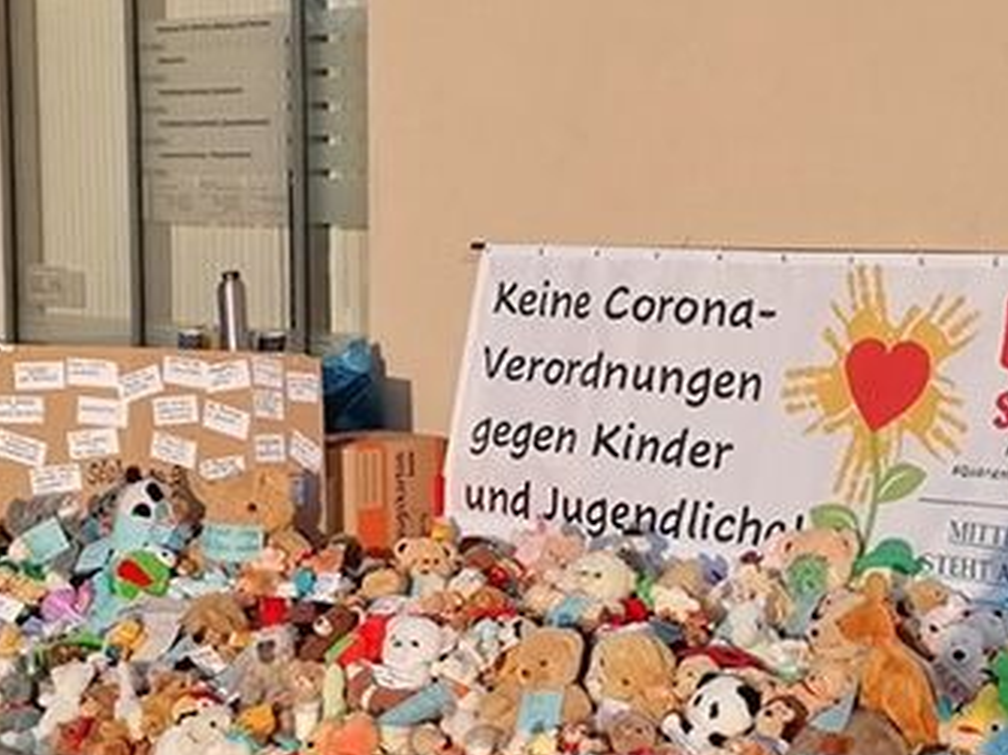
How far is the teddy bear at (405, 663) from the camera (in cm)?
486.7
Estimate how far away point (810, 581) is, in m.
5.090
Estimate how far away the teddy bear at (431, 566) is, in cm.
558.2
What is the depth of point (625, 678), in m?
4.582
